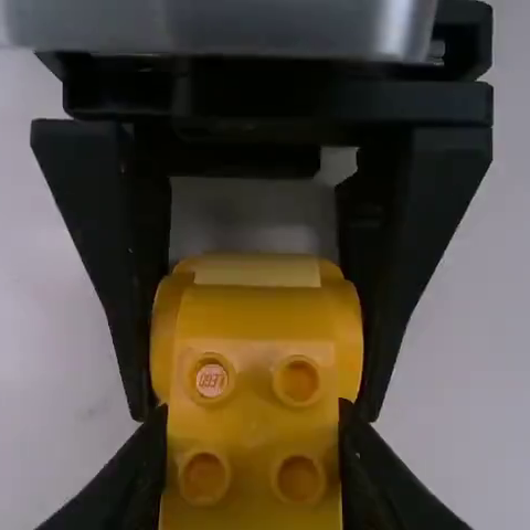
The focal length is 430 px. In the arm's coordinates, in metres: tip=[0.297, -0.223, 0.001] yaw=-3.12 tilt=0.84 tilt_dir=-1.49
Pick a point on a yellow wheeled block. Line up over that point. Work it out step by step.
Yellow wheeled block: pixel (256, 352)
Going straight down, the gripper lands at: (252, 425)
Offset right in the image ~ 0.002 m
Offset up in the image ~ 0.013 m
Image right, in the arm's axes = (cos(yaw), sin(yaw)) = (cos(-3.12), sin(-3.12)) = (-1.000, -0.022)
Image up, in the arm's axes = (-sin(yaw), cos(yaw)) = (0.022, -1.000)
Move = offset right * image right + offset up * image up = 0.002 * (-1.000, -0.022) + 0.013 * (0.022, -1.000) = (-0.002, -0.013) m
Goal = tip + move = (0.297, -0.223) + (-0.002, -0.013) = (0.295, -0.236) m
Distance to move = sqrt((-0.002)**2 + (-0.013)**2) = 0.013 m
Lined up before the move (within 0.02 m)? 0.013 < 0.02, so yes
